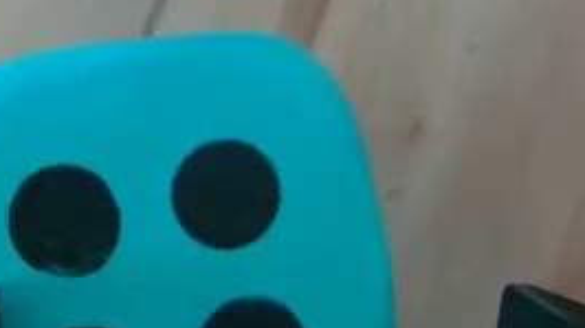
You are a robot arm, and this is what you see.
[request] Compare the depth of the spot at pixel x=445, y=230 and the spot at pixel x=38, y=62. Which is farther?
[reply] The spot at pixel x=445, y=230
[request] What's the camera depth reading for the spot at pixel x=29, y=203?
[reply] 4.4 inches
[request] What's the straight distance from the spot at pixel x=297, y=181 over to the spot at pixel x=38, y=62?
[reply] 1.9 inches
